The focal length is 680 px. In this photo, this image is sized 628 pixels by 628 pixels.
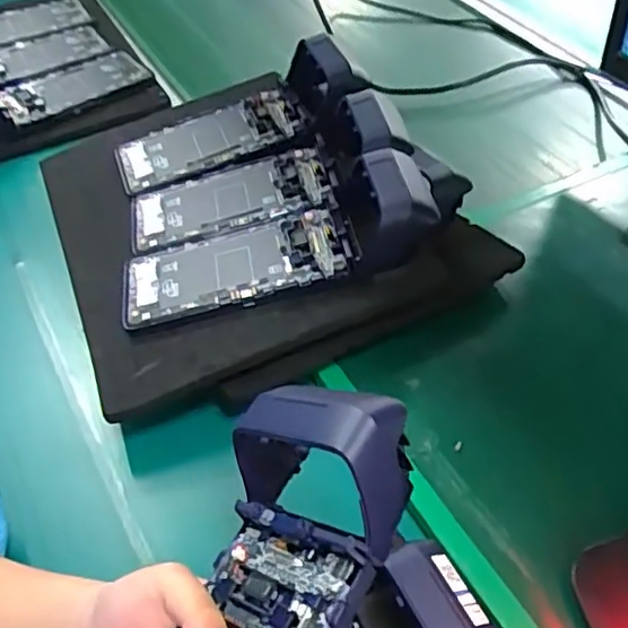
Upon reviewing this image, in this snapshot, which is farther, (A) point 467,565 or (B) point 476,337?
(B) point 476,337

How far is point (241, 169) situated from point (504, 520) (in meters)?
0.343

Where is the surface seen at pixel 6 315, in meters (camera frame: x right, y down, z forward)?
(-0.251, 0.002, 0.548)

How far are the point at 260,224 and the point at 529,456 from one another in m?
0.254

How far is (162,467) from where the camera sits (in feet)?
1.466

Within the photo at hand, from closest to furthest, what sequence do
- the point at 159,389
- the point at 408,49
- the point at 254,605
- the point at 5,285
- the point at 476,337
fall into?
the point at 254,605 < the point at 159,389 < the point at 476,337 < the point at 5,285 < the point at 408,49

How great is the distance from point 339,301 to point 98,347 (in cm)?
16.8

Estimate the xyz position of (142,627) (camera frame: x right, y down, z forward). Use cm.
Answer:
(-7.6, 13.9, 28.6)

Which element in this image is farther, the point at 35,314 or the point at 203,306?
the point at 35,314

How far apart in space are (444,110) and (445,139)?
0.030 meters

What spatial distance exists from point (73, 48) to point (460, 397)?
1.914 ft

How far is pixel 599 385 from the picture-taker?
1.567ft

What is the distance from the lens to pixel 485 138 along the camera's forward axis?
772 millimetres

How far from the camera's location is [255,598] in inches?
10.53

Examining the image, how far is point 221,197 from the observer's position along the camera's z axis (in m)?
0.544

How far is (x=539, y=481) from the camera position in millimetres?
415

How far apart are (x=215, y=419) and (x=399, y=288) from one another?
0.510 ft

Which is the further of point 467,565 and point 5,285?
point 5,285

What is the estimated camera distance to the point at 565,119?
77.3 centimetres

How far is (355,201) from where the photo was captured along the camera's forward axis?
508mm

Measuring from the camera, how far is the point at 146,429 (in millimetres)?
460

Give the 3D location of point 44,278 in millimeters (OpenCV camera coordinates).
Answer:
(-222, -28, 557)

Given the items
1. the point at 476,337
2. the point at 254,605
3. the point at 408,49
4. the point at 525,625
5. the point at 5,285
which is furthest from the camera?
the point at 408,49
